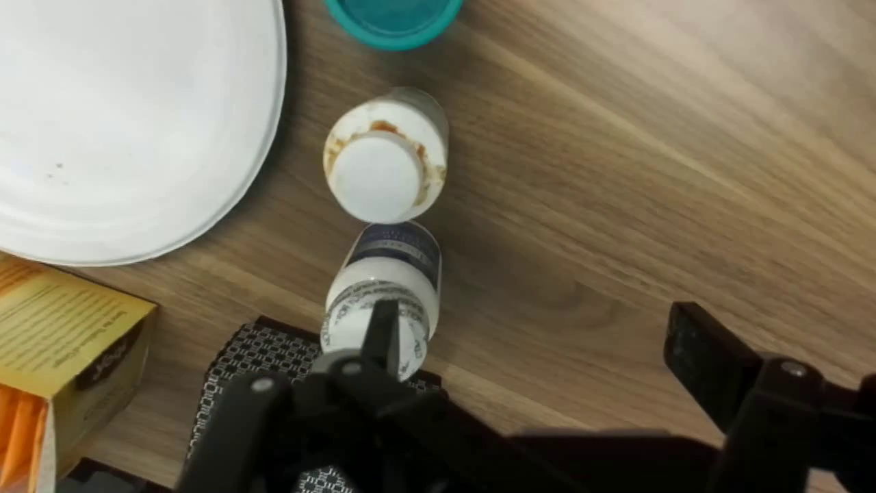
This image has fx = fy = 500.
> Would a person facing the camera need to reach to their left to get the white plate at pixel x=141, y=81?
no
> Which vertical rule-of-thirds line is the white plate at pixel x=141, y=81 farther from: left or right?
right
